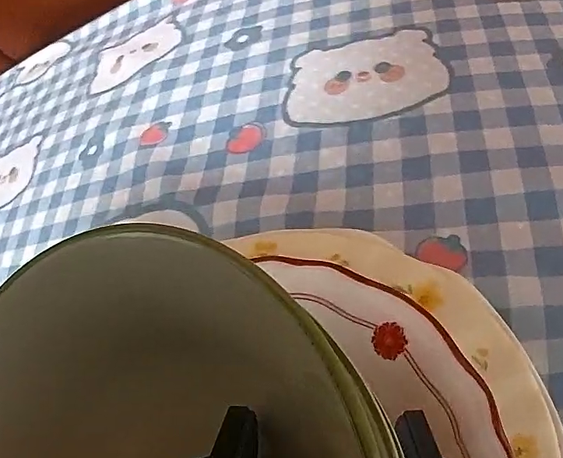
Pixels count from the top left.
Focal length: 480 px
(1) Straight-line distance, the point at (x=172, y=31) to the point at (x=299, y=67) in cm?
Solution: 16.4 cm.
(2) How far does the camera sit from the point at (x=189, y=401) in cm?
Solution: 11.9 cm.
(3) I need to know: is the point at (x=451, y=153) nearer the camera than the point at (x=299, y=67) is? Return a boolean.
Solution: True
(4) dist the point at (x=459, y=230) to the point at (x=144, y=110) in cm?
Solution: 25.4 cm.
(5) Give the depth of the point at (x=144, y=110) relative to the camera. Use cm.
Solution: 35.4 cm.
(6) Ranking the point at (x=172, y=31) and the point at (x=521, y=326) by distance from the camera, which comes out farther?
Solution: The point at (x=172, y=31).
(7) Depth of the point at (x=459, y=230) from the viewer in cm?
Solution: 21.0 cm.
